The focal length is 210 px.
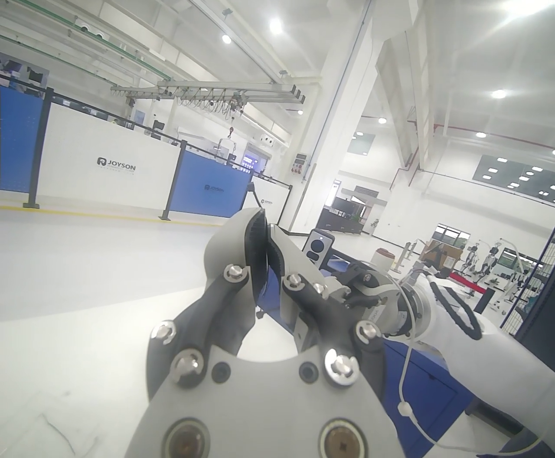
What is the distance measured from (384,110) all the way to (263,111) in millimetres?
3518

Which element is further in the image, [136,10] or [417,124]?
[417,124]

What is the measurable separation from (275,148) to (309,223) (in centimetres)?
225.2

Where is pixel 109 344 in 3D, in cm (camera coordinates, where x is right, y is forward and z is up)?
(-30.0, 37.0, -21.7)

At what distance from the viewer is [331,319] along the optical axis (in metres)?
0.076

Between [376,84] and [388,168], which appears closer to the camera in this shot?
[376,84]

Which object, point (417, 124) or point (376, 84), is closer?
point (376, 84)

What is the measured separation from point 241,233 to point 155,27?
6.152 metres

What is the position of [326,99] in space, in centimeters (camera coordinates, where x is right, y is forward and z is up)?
(125.1, 447.0, 283.6)

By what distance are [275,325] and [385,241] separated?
741.5cm

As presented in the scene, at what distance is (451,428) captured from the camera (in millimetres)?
1199

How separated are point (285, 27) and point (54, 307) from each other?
18.706ft

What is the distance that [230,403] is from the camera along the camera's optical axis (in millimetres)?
52

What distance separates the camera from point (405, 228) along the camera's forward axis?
21.981 ft

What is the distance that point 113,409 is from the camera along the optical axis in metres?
0.279

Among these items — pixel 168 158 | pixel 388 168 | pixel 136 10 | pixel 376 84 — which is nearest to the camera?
pixel 168 158

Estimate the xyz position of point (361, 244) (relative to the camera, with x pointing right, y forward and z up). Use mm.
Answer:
(2659, 5959, -460)

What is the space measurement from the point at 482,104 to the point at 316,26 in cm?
473.1

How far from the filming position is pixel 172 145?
2.822 meters

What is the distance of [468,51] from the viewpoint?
3.996 meters

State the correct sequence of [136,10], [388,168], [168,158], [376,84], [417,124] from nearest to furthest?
[168,158]
[136,10]
[376,84]
[417,124]
[388,168]

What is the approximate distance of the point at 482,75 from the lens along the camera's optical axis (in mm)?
4251

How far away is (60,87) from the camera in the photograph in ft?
12.404
